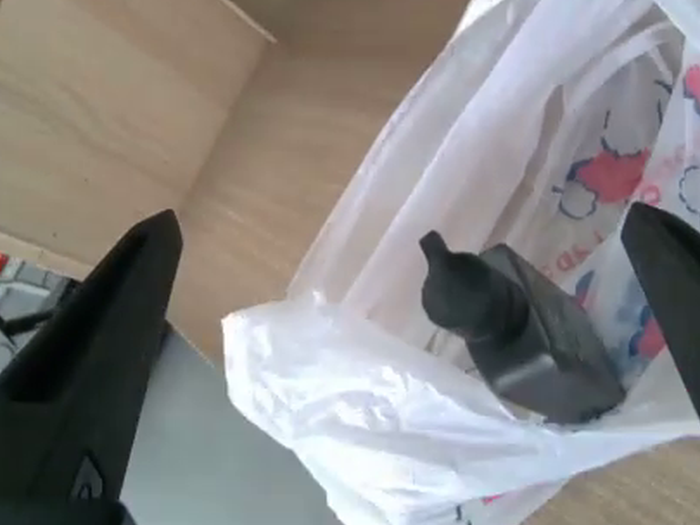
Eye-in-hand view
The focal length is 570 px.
straight-line distance the dark bottle at (528, 335) to the bag at (389, 448):
79 millimetres
the surface at (73, 268)–the surface at (685, 498) distance:
584 millimetres
depth gap the surface at (73, 268) vs the bag at (389, 448):
358 millimetres
true distance the surface at (344, 358) to the surface at (30, 52):
457 millimetres
